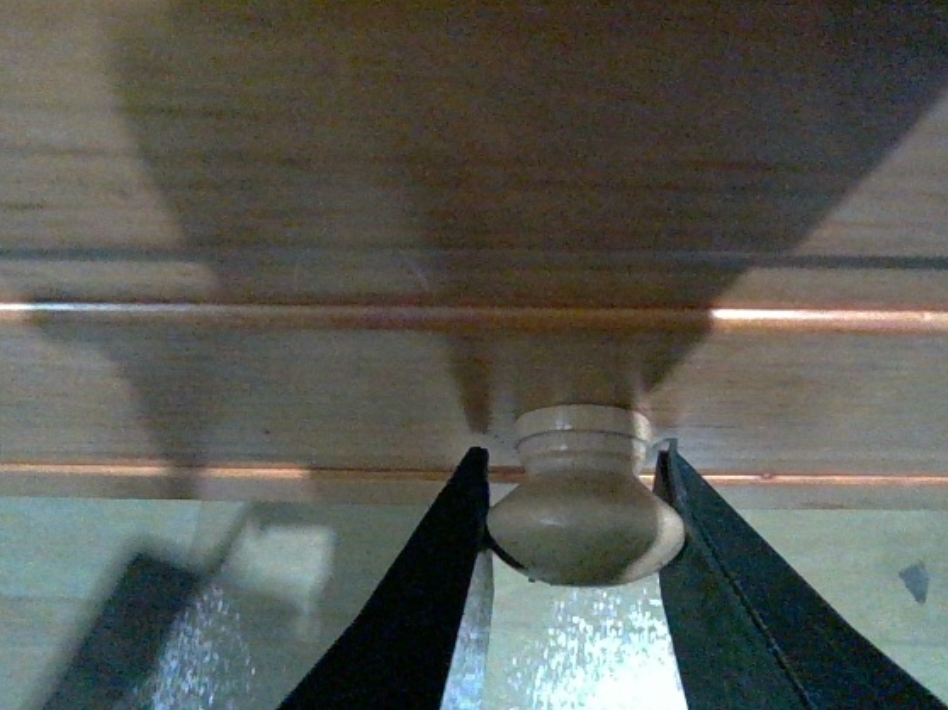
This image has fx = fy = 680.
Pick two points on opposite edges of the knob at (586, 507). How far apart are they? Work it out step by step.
Real size ≈ 2.3 cm
Opposite edges: (586, 403), (586, 586)
Size in the image = 586 − 403 = 183 px
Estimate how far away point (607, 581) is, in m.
0.079
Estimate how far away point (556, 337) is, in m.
0.071
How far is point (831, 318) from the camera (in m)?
0.067
